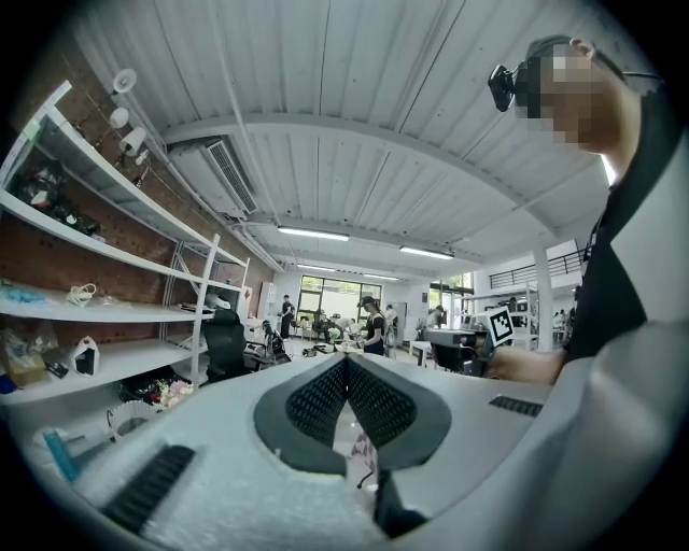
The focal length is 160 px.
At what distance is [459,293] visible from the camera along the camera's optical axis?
176.71 inches

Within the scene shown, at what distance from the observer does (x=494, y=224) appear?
2126mm

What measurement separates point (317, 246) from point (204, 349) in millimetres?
3434

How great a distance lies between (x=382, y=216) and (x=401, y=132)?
1.506 metres

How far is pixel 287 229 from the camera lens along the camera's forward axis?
2581mm

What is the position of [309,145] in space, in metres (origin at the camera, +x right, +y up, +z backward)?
(-0.384, 1.359, -1.455)

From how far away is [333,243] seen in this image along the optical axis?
4.069m

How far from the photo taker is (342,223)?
3017mm

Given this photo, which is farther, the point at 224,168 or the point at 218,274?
the point at 218,274

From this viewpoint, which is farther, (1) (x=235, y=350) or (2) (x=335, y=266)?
(2) (x=335, y=266)

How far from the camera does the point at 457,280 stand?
4.562 meters

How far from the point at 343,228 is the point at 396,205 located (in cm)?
113.0

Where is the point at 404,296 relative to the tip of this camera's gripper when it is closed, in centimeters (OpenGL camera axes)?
(185.3, -69.3, -486.1)

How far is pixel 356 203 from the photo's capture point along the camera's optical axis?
2.406 meters

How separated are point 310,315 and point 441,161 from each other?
4653 millimetres

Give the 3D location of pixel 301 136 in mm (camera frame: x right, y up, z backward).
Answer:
(-441, 1390, -1333)

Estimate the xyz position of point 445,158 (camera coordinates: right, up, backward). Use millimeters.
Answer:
(959, 1105, -1233)

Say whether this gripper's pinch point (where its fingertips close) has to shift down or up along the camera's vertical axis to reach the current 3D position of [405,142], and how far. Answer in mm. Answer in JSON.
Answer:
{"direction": "up", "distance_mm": 1223}

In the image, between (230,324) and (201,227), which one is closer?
(230,324)

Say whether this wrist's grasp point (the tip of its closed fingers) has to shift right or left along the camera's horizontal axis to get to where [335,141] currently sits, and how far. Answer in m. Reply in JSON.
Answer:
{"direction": "left", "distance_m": 0.113}

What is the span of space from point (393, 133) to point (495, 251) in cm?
384.0

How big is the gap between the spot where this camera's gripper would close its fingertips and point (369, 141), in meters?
1.615

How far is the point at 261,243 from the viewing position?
4.483 meters

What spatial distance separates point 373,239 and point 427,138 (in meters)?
2.047

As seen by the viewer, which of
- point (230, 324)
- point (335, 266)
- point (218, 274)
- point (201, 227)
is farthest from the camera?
point (335, 266)

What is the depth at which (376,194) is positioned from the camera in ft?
7.001

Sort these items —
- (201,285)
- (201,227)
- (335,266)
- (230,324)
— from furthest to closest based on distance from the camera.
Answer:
(335,266)
(201,227)
(230,324)
(201,285)
